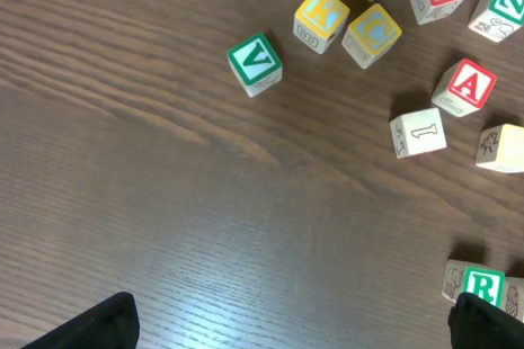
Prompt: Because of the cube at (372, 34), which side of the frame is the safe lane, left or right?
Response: left

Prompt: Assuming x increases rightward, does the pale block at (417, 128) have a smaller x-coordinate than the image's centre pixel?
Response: no

